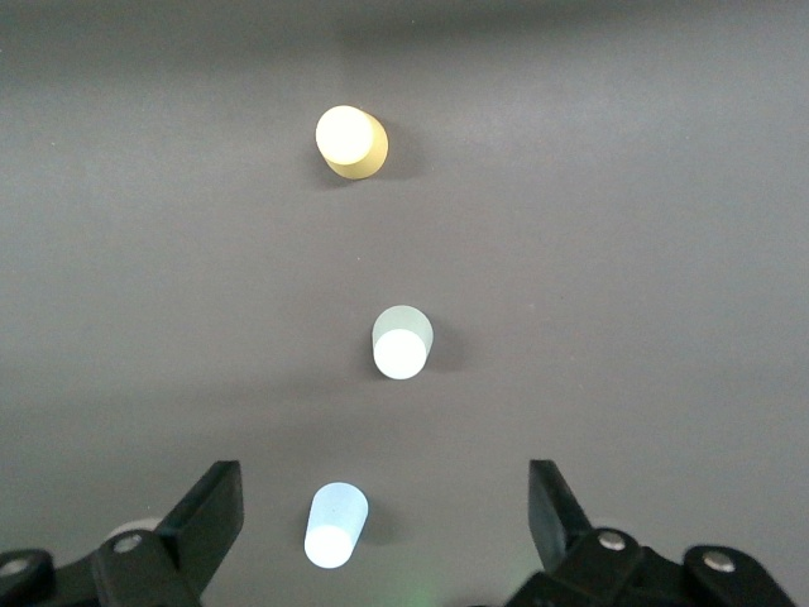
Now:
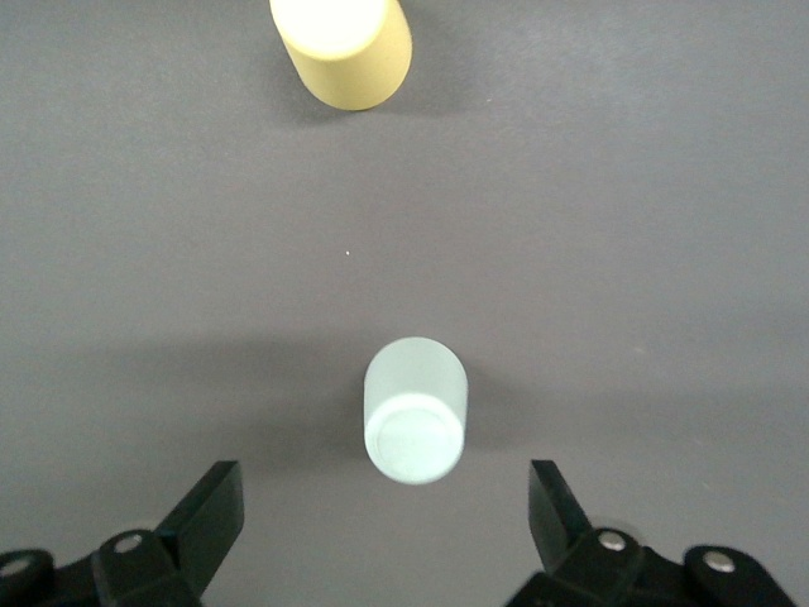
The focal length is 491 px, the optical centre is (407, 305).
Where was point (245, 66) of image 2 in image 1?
[296, 157]
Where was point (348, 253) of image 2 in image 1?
[358, 259]
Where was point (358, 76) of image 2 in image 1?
[361, 165]
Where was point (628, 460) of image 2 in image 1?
[532, 374]
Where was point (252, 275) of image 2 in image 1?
[303, 274]
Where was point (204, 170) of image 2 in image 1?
[274, 216]
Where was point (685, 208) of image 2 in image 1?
[550, 223]
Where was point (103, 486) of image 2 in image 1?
[217, 407]
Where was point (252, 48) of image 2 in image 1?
[299, 148]
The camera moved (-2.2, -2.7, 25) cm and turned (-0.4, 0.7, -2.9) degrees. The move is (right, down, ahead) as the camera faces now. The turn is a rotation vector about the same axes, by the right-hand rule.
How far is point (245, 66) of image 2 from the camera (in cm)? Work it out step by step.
Match in image 1: (296, 157)
Lens distortion: small
Without the rotation = (296, 157) rotated by (0.4, -0.7, 2.9) degrees = (297, 147)
Parallax in y = 147 - 66 = 81 px
Pixels from centre = 147 - 305 = -158 px
Depth = (focal length × move down - pixels from centre × move ahead) / parallax = (491 × (-2.7) - (-158) × 25) / 81 = (-1325.7 - (-3950)) / 81 = 2624.3 / 81 = 32.4 cm
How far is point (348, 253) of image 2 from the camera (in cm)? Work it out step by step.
Match in image 1: (358, 259)
Lens distortion: small
Without the rotation = (358, 259) rotated by (0.4, -0.7, 2.9) degrees = (354, 253)
Parallax in x = 354 - 348 = 6 px, too small to triangulate
Depth by eye ≈ 34.0 cm
